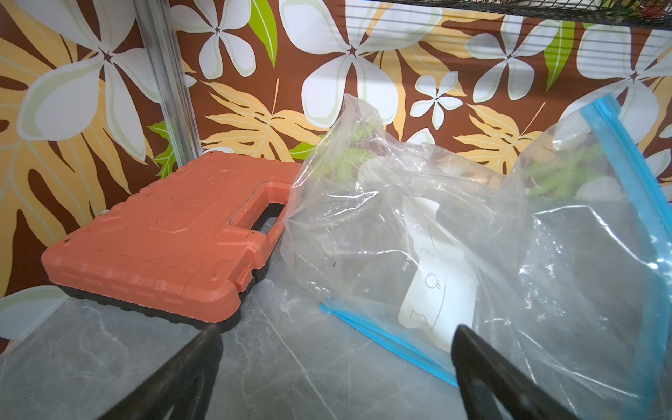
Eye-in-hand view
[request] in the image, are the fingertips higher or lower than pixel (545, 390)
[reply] Higher
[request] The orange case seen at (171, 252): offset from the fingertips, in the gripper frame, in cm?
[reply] Left by 15.7 cm; down by 5.0 cm; forward by 12.2 cm
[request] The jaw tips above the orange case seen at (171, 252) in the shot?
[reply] No
